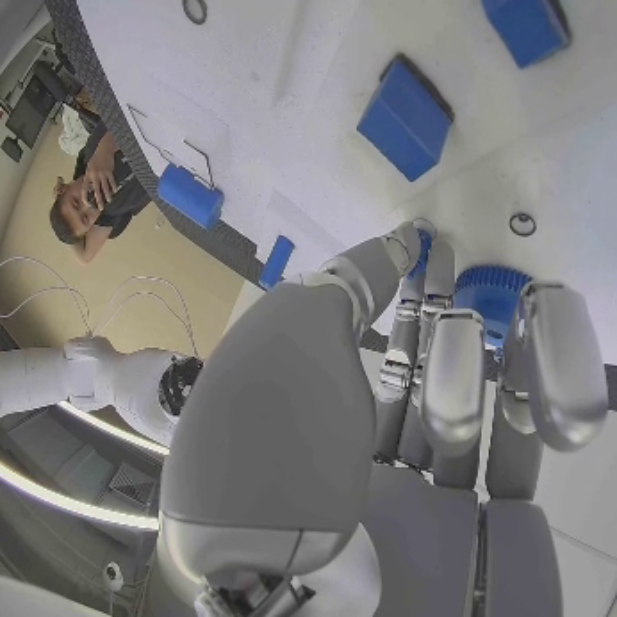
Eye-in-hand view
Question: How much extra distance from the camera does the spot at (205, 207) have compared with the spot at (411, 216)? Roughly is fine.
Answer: Approximately 102 mm.

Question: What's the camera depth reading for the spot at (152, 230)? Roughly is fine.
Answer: Approximately 1544 mm.

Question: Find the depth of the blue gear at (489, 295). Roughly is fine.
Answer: Approximately 100 mm.

